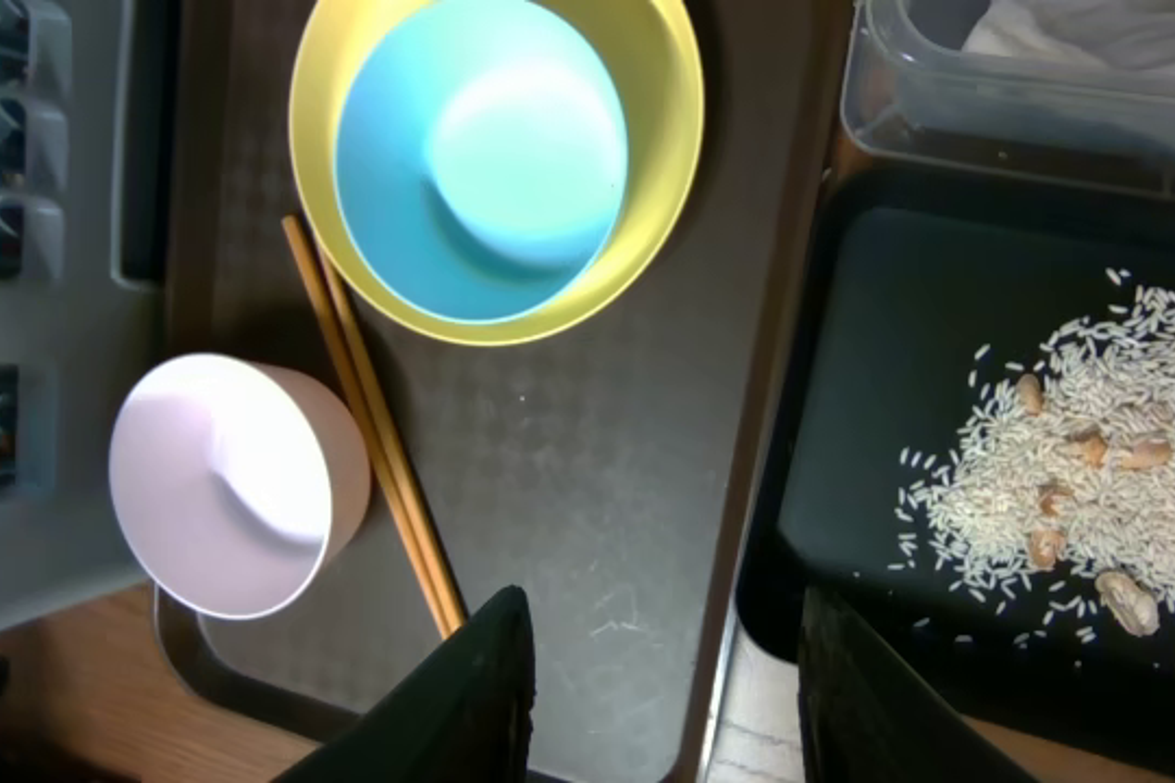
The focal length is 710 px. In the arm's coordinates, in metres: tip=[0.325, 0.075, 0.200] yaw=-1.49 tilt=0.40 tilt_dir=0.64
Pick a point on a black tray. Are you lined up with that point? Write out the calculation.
Black tray: pixel (960, 259)
Spot straight below the gripper: (768, 428)
Gap right in the picture ≈ 0.073 m
Gap up in the picture ≈ 0.068 m
Picture right, in the arm's axes = (cos(yaw), sin(yaw)) = (cos(-1.49), sin(-1.49)) = (0.081, -0.997)
Picture up, in the arm's axes = (-sin(yaw), cos(yaw)) = (0.997, 0.081)
Move = gap right · picture right + gap up · picture up = 0.073 · (0.081, -0.997) + 0.068 · (0.997, 0.081) = (0.074, -0.067) m
New position = tip + move = (0.325, 0.075) + (0.074, -0.067) = (0.399, 0.008) m
Length of the move = √(0.074² + (-0.067)²) = 0.100 m
Lined up (within 0.02 m)? 0.100 ≥ 0.02, so no
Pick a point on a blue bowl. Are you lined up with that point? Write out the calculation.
Blue bowl: pixel (481, 148)
Spot straight below the gripper: (768, 428)
Gap right in the picture ≈ -0.125 m
Gap up in the picture ≈ 0.118 m
Picture right, in the arm's axes = (cos(yaw), sin(yaw)) = (cos(-1.49), sin(-1.49)) = (0.081, -0.997)
Picture up, in the arm's axes = (-sin(yaw), cos(yaw)) = (0.997, 0.081)
Move = gap right · picture right + gap up · picture up = -0.125 · (0.081, -0.997) + 0.118 · (0.997, 0.081) = (0.108, 0.134) m
New position = tip + move = (0.325, 0.075) + (0.108, 0.134) = (0.433, 0.209) m
Length of the move = √(0.108² + 0.134²) = 0.172 m
Lined up (within 0.02 m)? 0.172 ≥ 0.02, so no
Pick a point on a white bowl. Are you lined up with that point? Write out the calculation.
White bowl: pixel (236, 457)
Spot straight below the gripper: (768, 428)
Gap right in the picture ≈ -0.268 m
Gap up in the picture ≈ -0.025 m
Picture right, in the arm's axes = (cos(yaw), sin(yaw)) = (cos(-1.49), sin(-1.49)) = (0.081, -0.997)
Picture up, in the arm's axes = (-sin(yaw), cos(yaw)) = (0.997, 0.081)
Move = gap right · picture right + gap up · picture up = -0.268 · (0.081, -0.997) + (-0.025) · (0.997, 0.081) = (-0.047, 0.265) m
New position = tip + move = (0.325, 0.075) + (-0.047, 0.265) = (0.278, 0.340) m
Length of the move = √((-0.047)² + 0.265²) = 0.269 m
Lined up (within 0.02 m)? 0.269 ≥ 0.02, so no
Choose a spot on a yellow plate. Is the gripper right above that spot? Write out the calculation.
Yellow plate: pixel (636, 40)
Spot straight below the gripper: (768, 428)
Gap right in the picture ≈ -0.054 m
Gap up in the picture ≈ 0.158 m
Picture right, in the arm's axes = (cos(yaw), sin(yaw)) = (cos(-1.49), sin(-1.49)) = (0.081, -0.997)
Picture up, in the arm's axes = (-sin(yaw), cos(yaw)) = (0.997, 0.081)
Move = gap right · picture right + gap up · picture up = -0.054 · (0.081, -0.997) + 0.158 · (0.997, 0.081) = (0.153, 0.067) m
New position = tip + move = (0.325, 0.075) + (0.153, 0.067) = (0.478, 0.142) m
Length of the move = √(0.153² + 0.067²) = 0.167 m
Lined up (within 0.02 m)? 0.167 ≥ 0.02, so no
